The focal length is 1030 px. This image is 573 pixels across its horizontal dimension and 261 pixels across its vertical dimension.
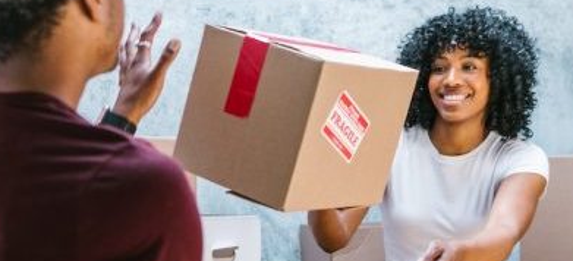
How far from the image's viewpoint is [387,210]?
2274mm

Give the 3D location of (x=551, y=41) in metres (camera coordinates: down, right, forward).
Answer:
(-0.30, 0.90, 3.60)

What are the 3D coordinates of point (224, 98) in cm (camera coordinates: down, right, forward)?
(-5, -10, 159)

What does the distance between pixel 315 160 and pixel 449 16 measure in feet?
3.41

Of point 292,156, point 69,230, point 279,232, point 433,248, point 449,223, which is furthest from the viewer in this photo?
point 279,232

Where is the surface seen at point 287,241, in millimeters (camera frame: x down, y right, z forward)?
(337, 4, 3142)

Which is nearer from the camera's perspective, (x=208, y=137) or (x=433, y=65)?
(x=208, y=137)

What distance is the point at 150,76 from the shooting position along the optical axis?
1.39 meters

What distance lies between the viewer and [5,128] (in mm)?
879

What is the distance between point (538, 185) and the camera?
84.8 inches

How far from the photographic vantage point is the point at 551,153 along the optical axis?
357 cm

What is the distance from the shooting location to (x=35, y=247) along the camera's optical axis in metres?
0.84

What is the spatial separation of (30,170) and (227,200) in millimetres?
2187

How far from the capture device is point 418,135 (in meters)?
2.37

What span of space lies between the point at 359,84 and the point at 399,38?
180cm

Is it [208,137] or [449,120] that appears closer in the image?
[208,137]

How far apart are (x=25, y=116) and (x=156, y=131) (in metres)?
2.09

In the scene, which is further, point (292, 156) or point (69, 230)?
point (292, 156)

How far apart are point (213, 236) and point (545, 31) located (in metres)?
1.62

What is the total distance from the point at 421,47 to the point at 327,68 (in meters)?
1.01

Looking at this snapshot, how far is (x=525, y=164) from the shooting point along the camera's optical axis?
2.18m

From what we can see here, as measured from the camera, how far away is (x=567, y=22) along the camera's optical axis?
364cm

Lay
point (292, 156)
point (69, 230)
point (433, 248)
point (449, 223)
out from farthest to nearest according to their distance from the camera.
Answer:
point (449, 223), point (433, 248), point (292, 156), point (69, 230)
